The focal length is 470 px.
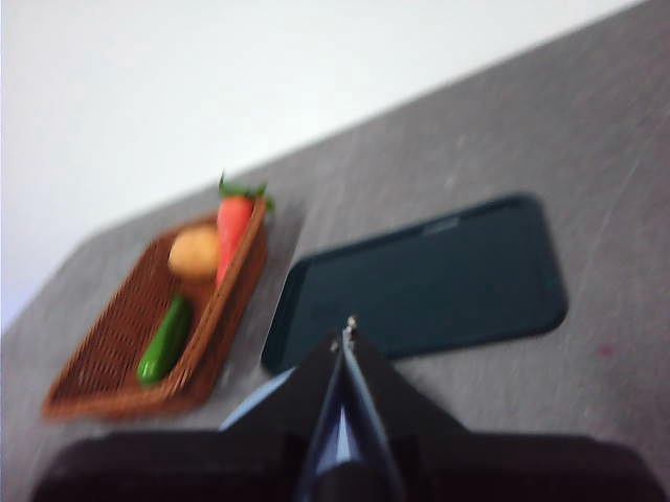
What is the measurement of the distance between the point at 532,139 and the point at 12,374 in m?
0.777

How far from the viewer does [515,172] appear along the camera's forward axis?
47.7cm

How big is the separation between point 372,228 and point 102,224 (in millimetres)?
718

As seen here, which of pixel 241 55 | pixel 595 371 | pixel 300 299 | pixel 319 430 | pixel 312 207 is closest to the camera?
pixel 319 430

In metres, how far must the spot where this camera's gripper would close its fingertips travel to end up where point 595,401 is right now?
0.226

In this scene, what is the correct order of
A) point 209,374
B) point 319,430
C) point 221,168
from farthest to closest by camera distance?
1. point 221,168
2. point 209,374
3. point 319,430

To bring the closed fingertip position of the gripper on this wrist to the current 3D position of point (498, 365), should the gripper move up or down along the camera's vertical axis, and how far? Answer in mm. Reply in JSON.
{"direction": "down", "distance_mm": 51}

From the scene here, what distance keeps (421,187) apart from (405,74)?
10.44 inches

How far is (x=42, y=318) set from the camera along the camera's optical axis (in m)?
0.801

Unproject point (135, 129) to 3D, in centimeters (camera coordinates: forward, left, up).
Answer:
(83.7, 36.7, 21.3)

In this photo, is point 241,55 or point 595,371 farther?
point 241,55

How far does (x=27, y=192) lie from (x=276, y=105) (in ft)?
1.864

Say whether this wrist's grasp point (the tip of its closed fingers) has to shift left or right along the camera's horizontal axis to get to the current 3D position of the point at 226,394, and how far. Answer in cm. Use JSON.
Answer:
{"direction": "left", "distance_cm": 11.0}

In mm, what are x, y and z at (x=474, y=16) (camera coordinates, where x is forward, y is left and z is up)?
(655, -181, 323)

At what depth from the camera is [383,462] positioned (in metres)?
0.079

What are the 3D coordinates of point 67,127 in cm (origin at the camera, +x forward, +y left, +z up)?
(84.7, 49.3, 21.9)

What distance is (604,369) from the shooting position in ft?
0.961

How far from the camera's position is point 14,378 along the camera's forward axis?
0.687 meters

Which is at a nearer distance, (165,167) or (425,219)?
(425,219)

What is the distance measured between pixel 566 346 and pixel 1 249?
1.169 m

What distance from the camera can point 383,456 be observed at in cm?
7.8

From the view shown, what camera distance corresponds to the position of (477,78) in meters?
0.674

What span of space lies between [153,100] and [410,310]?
62.5 cm

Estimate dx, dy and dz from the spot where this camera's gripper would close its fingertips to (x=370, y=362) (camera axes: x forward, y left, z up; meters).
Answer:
(-0.017, -0.005, 0.004)

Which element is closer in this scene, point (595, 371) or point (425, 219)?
point (595, 371)

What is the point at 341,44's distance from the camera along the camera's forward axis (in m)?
0.700

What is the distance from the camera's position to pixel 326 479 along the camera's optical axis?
85 mm
